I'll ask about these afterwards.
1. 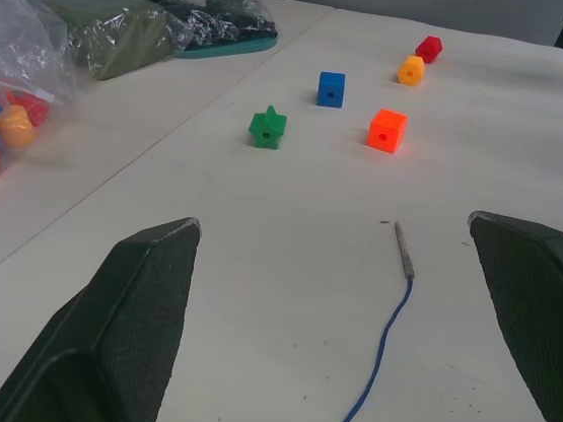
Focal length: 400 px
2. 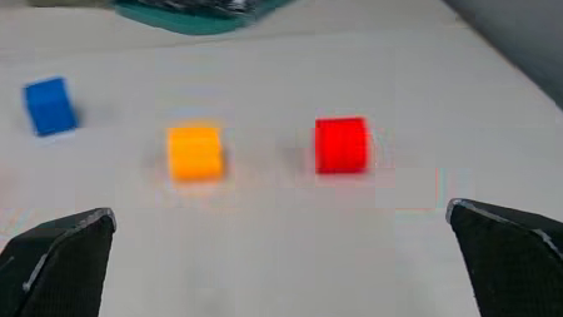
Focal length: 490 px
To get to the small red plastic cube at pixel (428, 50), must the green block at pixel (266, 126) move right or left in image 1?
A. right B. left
A
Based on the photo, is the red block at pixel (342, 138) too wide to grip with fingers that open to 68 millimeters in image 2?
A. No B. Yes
A
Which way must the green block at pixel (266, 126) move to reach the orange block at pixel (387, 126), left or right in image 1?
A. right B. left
A
